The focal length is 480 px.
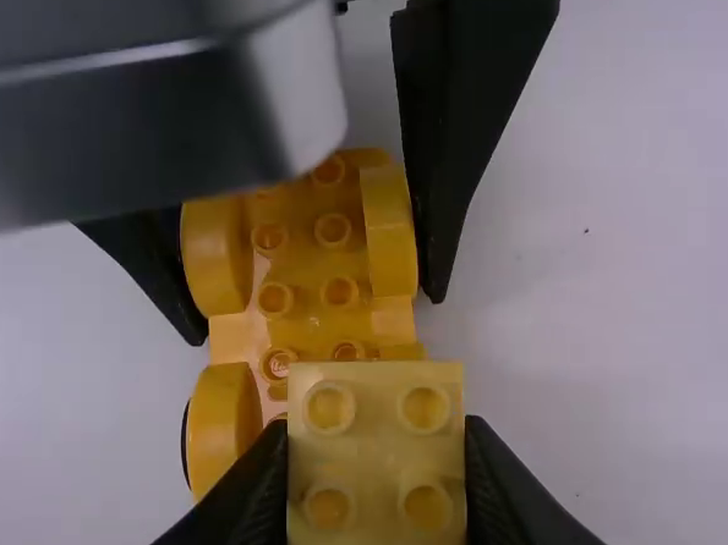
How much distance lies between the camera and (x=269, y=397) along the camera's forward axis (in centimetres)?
11.9

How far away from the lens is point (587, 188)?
14.5cm

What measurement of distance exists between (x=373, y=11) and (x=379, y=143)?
0.05 m

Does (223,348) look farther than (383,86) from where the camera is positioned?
No

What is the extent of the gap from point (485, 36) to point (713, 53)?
0.416 ft

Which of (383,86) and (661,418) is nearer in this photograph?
(661,418)

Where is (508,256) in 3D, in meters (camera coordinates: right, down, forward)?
(0.043, -0.005, 0.141)

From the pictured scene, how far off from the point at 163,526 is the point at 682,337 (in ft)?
0.50

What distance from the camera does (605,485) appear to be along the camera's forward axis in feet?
0.41

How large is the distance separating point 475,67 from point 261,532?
8.3 cm

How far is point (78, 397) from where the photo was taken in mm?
137

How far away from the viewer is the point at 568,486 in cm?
12.5

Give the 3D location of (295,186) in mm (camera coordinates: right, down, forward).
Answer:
(-18, -23, 126)

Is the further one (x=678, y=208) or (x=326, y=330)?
(x=678, y=208)

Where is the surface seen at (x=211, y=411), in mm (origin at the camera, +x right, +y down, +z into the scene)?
(-34, 31, 107)

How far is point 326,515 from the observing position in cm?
8.5

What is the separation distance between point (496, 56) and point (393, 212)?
0.04m

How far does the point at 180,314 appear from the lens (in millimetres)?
123

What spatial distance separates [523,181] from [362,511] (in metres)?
0.11

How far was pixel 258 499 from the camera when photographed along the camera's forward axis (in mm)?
68

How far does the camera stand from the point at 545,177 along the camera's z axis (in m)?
0.15
